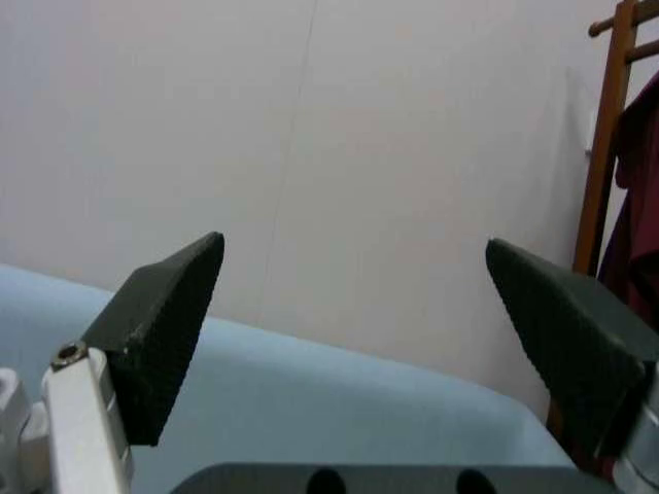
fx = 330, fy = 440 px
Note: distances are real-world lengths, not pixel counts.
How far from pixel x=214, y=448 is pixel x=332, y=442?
20.9 centimetres
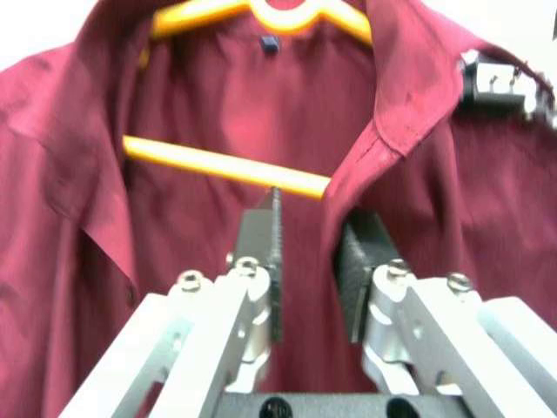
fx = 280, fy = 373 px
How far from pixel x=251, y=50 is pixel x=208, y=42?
3.3 centimetres
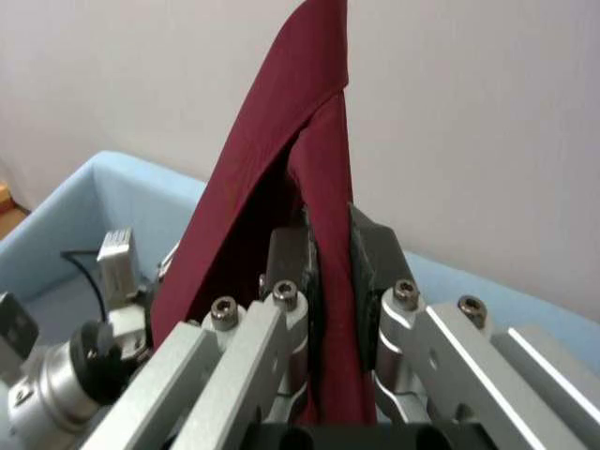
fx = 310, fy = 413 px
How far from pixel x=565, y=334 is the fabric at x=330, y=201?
69.1 centimetres
